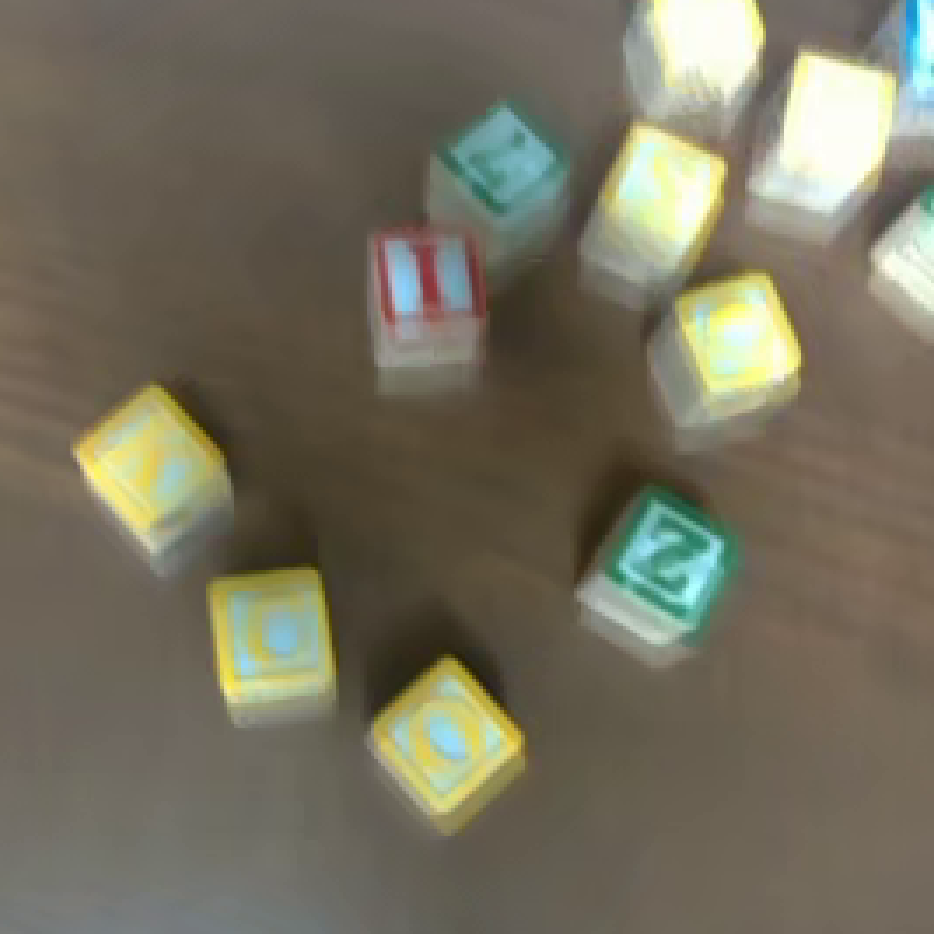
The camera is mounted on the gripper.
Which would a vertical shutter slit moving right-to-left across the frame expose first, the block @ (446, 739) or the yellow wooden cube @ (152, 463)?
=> the block
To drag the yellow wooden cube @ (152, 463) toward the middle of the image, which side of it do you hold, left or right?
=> right
